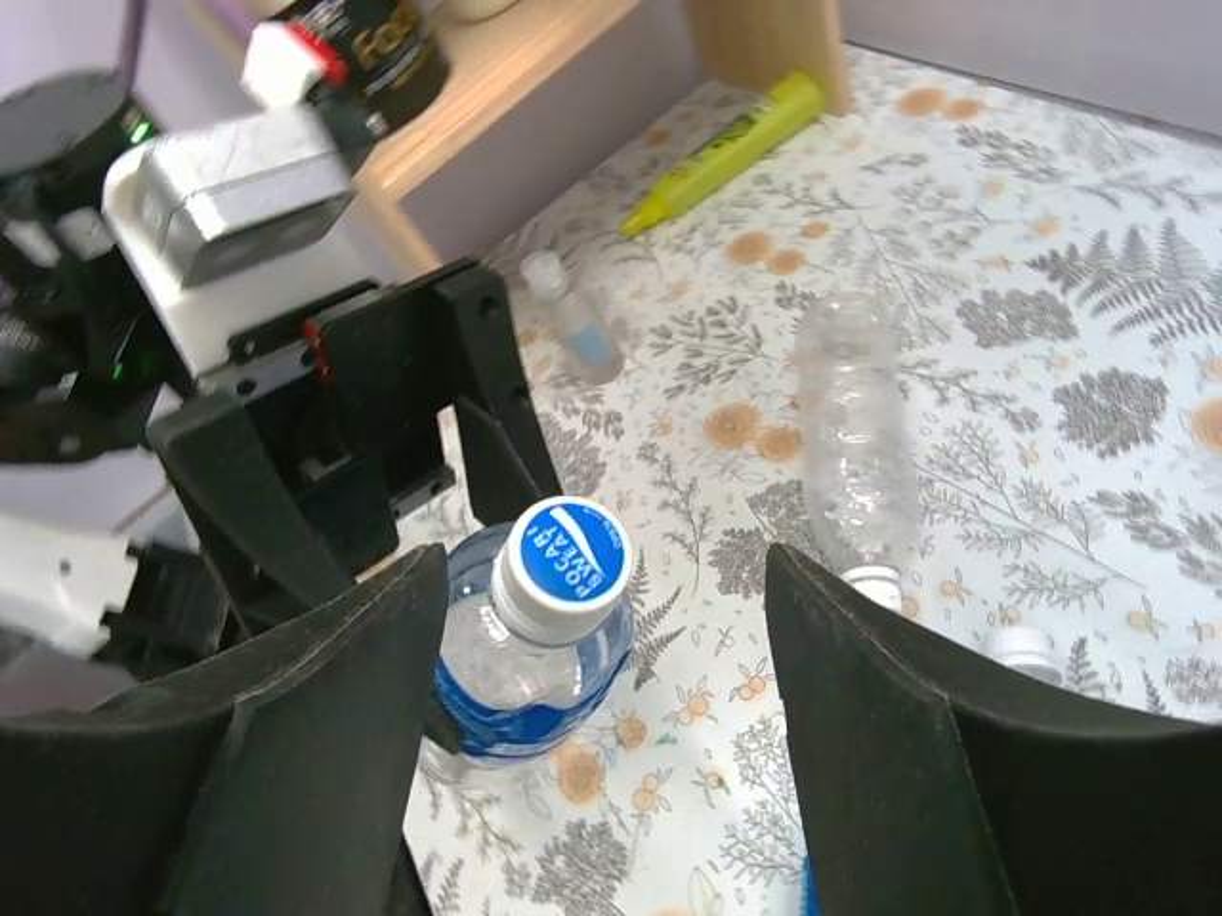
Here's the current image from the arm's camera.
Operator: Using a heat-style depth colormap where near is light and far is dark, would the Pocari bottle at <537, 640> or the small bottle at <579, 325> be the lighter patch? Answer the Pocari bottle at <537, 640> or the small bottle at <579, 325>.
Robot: the Pocari bottle
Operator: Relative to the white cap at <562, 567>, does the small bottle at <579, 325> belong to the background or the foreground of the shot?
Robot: the background
